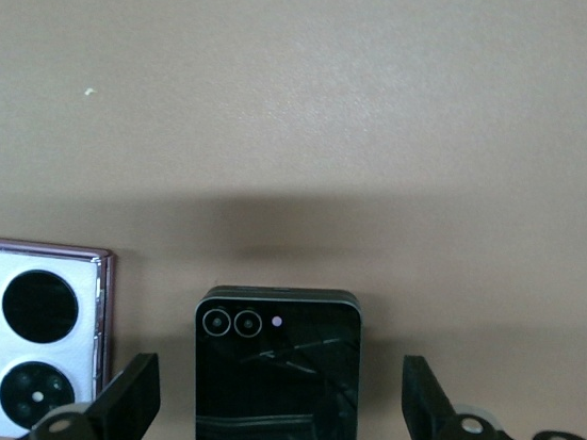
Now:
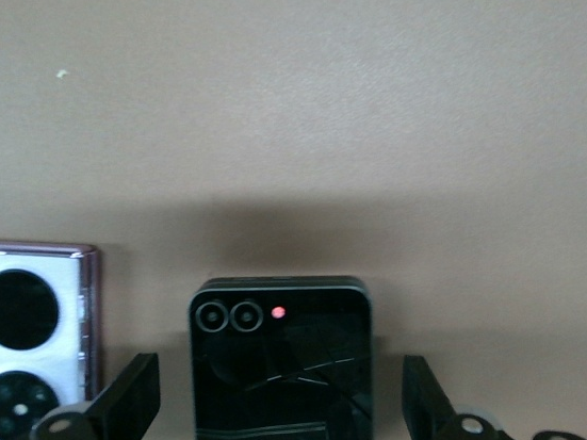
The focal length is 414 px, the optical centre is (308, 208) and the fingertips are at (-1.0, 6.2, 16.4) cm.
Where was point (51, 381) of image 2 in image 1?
[67, 373]
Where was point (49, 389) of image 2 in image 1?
[64, 379]
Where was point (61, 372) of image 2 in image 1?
[76, 364]
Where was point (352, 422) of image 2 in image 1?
[338, 420]
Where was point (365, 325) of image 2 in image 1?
[356, 334]
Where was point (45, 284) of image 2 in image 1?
[66, 285]
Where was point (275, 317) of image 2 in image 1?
[274, 325]
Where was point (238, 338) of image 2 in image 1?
[239, 341]
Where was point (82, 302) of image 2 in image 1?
[99, 302]
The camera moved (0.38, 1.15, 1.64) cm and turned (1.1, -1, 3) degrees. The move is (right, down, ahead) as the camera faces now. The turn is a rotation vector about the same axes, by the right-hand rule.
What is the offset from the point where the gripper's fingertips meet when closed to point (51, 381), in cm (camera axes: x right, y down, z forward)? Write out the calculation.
Same point in image 1: (67, 373)
Lens distortion: small
Without the rotation = (67, 373) rotated by (-1.1, 1, -3) degrees = (84, 393)
Parallax in x = 84 - 51 = 33 px
Pixels from centre = 84 - 308 = -224 px
Depth = (focal length · move right - pixels from centre · move ahead) / parallax = (414 · 0.38 - (-224) · 1.64) / 33 = (157.32 - (-367.36)) / 33 = 524.68 / 33 = 15.9 cm
Right of the camera ≈ -10.0 cm
Down from the camera ≈ 6.8 cm
From the fingertips = (right, down, depth) - fingertips = (-10.0, 6.8, 15.9) - (-1.0, 6.2, 16.4) = (-9.0, 0.6, -0.5) cm
Between the fingers? no
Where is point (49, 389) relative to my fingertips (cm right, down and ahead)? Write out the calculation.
Same point in image 1: (64, 379)
Lens distortion: small
Without the rotation = (64, 379) rotated by (-1.1, 1, -3) degrees = (81, 399)
Parallax in x = 81 - 49 = 32 px
Pixels from centre = 81 - 308 = -227 px
Depth = (focal length · move right - pixels from centre · move ahead) / parallax = (414 · 0.38 - (-227) · 1.64) / 32 = (157.32 - (-372.28)) / 32 = 529.6 / 32 = 16.6 cm
Right of the camera = (x - centre x) · depth / focal length = (49 - 308) · 16.6 / 414 = -10.4 cm
Down from the camera = (y - centre y) · depth / focal length = (389 - 208) · 16.6 / 414 = 7.3 cm
From the fingertips = (right, down, depth) - fingertips = (-10.4, 7.3, 16.6) - (-1.0, 6.2, 16.4) = (-9.4, 1.1, 0.2) cm
Between the fingers? no
